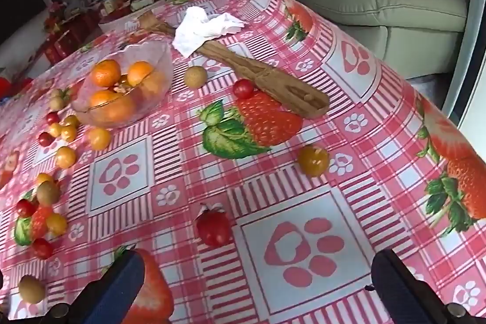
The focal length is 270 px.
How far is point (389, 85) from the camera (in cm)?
17.8
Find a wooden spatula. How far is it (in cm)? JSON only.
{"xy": [264, 73], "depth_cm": 25.3}
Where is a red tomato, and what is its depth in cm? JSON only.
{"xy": [213, 227], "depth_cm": 16.1}
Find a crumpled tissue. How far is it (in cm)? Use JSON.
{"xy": [204, 29], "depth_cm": 31.1}
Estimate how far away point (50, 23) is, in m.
2.32
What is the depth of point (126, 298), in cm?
8.6
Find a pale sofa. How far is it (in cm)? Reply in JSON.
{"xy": [374, 3], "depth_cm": 50.4}
